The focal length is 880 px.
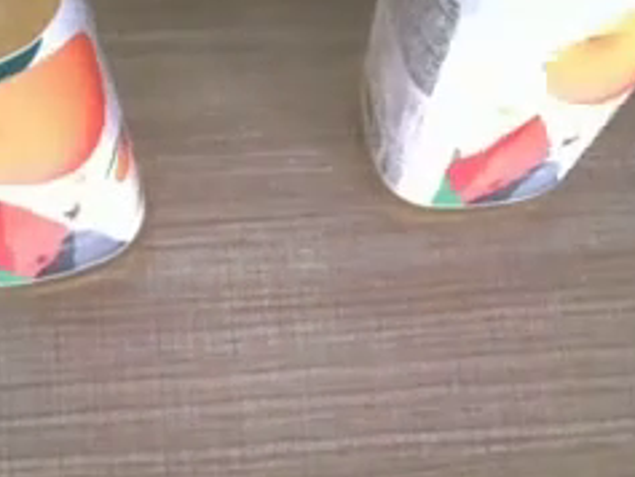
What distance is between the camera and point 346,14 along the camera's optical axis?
32.3cm

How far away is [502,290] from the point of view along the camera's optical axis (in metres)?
0.289

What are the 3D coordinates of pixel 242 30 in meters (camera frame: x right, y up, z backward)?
(-0.028, 0.074, -0.318)

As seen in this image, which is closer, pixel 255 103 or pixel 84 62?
pixel 84 62

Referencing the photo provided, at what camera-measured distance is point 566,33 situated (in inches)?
7.87

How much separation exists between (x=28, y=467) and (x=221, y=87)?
145mm

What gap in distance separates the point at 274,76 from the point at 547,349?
131 millimetres

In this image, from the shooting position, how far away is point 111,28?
1.033 feet

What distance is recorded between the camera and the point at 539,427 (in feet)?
0.893

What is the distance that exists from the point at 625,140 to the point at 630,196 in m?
0.021

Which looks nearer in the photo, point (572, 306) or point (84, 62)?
point (84, 62)

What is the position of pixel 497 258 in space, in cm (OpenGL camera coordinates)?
(5.8, -0.7, -29.3)

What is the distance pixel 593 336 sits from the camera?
28.5 cm

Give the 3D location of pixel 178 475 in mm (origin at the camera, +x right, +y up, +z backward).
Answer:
(-43, -72, -258)

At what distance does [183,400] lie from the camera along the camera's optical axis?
10.53 inches

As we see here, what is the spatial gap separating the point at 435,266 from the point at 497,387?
0.044 metres

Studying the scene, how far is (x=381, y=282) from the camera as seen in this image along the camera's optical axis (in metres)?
0.287

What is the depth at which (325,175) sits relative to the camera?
0.984 ft

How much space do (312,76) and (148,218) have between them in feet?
0.253

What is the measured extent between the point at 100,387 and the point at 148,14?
0.137 m
